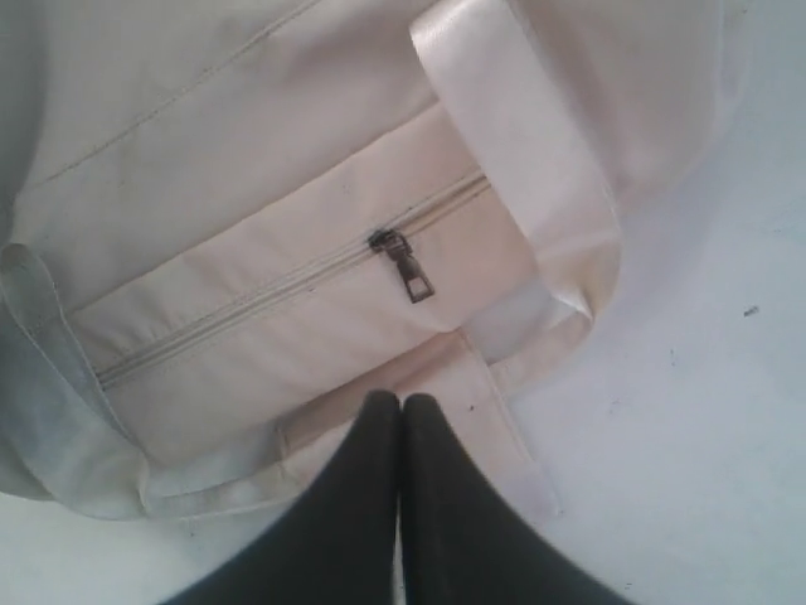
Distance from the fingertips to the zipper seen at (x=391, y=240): one hundred forty-eight millimetres.
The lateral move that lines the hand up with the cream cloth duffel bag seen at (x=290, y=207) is forty-four millimetres to the left.
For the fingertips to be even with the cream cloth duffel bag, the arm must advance one hundred fifty-two millimetres.
